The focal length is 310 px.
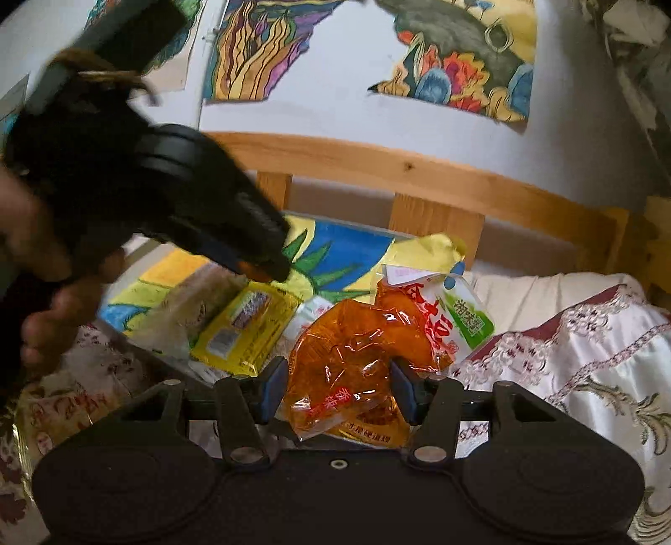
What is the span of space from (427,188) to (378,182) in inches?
2.37

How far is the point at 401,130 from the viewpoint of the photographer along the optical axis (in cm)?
40.1

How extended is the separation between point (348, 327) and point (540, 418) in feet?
0.303

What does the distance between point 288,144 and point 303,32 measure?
21.6 cm

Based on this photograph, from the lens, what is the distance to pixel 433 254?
329 mm

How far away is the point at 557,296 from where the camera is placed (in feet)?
0.827

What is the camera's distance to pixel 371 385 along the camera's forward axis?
133mm

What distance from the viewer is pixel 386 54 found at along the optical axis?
1.190ft

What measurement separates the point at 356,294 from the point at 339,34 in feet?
1.303

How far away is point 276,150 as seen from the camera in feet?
1.257

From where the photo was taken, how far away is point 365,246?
0.365 meters

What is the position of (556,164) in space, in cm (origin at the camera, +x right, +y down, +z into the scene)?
(32.1, -18.5, 35.5)

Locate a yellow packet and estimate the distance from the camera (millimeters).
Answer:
(247, 332), 233 millimeters

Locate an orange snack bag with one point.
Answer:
(356, 356)

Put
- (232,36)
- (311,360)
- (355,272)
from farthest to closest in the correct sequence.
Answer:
(232,36)
(355,272)
(311,360)

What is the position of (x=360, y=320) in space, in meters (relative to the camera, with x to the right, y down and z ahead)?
(0.010, 0.015, 0.144)

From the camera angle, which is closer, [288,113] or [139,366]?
[139,366]

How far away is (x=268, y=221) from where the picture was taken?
0.130 metres

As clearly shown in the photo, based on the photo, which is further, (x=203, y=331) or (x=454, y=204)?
(x=454, y=204)
